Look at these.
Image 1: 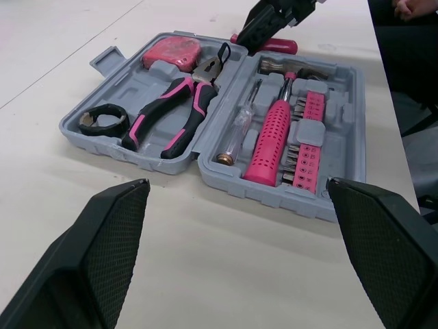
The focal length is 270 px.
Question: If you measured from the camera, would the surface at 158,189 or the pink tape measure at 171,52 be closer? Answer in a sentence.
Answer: Pretty sure it's the surface at 158,189.

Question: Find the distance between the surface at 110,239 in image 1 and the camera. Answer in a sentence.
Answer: I'd say 6.8 centimetres.

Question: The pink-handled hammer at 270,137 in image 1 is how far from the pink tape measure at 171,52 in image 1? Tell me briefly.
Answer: Somewhere around 16.8 centimetres.

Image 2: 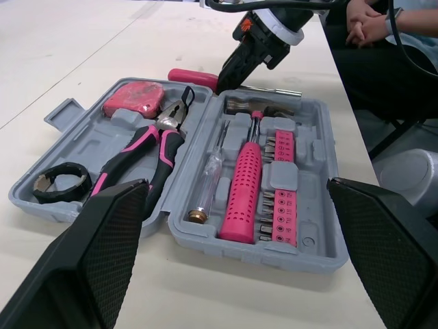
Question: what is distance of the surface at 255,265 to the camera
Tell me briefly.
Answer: Roughly 18.5 centimetres.

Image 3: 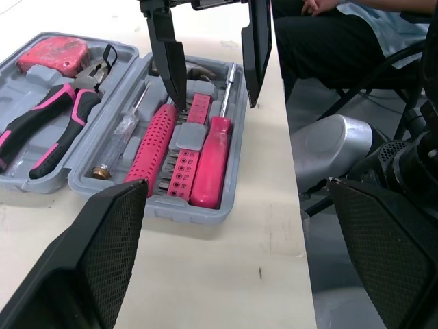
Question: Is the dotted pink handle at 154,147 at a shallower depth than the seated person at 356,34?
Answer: Yes

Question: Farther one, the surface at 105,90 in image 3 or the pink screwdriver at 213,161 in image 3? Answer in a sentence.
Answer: I think the surface at 105,90 in image 3.

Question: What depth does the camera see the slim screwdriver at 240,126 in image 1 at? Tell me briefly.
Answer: Roughly 23.3 centimetres from the viewpoint.

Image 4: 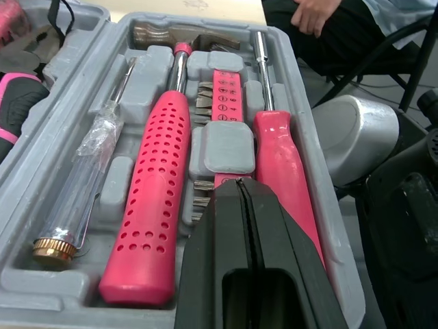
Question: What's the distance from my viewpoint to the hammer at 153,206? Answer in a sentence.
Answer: That's 10.0 centimetres.

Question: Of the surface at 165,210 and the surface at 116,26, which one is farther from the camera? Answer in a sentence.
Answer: The surface at 116,26, it's more distant.

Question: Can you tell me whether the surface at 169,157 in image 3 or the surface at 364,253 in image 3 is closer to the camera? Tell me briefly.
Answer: Closer: the surface at 364,253 in image 3

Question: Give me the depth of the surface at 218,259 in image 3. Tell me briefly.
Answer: Depth: 18.7 centimetres.

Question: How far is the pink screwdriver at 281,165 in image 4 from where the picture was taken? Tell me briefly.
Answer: 11.7 centimetres, roughly.

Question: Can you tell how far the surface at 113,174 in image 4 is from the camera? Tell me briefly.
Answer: About 11.4 centimetres from the camera.

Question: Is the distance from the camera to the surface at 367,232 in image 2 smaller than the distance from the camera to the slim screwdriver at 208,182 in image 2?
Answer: Yes

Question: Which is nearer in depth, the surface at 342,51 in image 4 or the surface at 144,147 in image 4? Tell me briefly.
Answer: the surface at 144,147 in image 4

